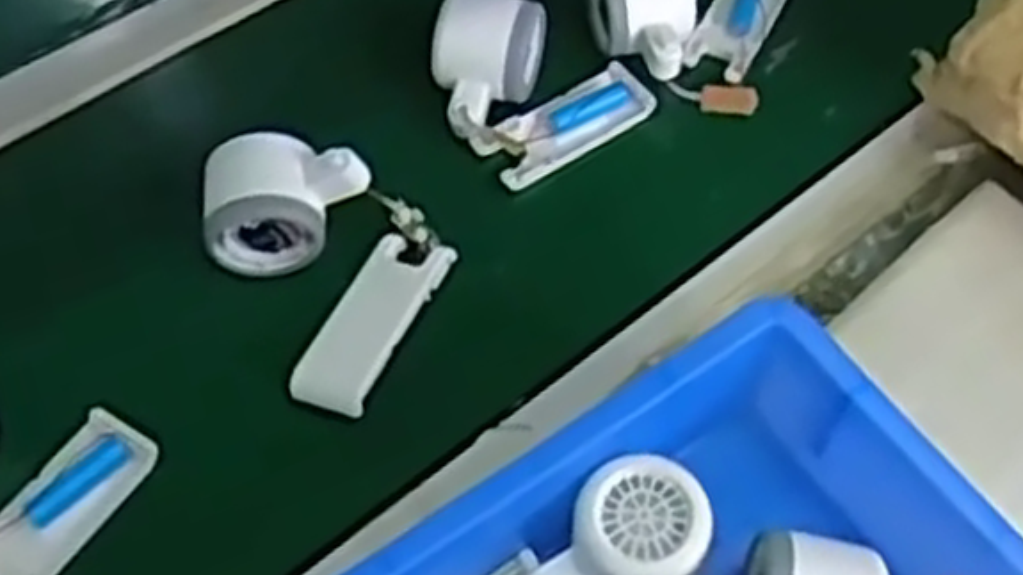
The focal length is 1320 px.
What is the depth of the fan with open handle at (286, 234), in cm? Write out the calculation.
Opposite edges: (204, 163), (399, 342)
True span: about 13.3 cm
Span in the image = sqrt((399 - 204)^2 + (342 - 163)^2) = 265 px
Depth = focal length * true span / span in the image = 1320 * 13.3 / 265 = 66.2 cm
